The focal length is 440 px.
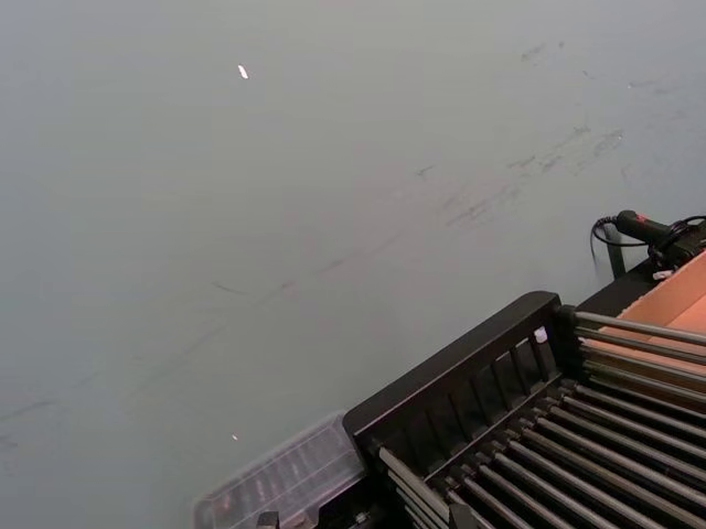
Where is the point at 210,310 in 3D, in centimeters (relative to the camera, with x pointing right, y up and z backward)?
(-13.9, -4.3, -41.5)

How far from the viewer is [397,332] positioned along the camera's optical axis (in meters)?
0.495

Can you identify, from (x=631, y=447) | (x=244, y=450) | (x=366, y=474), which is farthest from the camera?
(x=244, y=450)

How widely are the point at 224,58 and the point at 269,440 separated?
380 millimetres

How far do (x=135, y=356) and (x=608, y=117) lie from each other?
0.595 metres

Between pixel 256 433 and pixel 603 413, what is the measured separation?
33.8 cm

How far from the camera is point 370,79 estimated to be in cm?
39.1

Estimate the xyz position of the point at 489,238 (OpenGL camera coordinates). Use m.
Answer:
(0.153, 0.030, -0.507)

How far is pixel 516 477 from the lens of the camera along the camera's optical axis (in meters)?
0.352

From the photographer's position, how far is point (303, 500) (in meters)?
0.375

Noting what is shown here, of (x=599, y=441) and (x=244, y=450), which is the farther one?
(x=244, y=450)

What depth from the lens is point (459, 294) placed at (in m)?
0.513

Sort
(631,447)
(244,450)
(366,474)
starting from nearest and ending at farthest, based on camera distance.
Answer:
(631,447) < (366,474) < (244,450)

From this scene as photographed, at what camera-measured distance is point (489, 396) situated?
412 millimetres

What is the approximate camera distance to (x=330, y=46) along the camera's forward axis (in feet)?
1.201

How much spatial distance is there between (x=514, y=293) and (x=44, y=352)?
0.505 metres

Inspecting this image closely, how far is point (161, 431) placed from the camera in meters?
0.437

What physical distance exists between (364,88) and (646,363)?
324mm

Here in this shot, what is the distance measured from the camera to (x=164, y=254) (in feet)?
1.271

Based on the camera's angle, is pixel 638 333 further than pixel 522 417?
No

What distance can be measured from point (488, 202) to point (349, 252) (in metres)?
0.173

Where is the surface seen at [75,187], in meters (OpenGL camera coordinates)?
(-0.226, 0.062, -0.349)
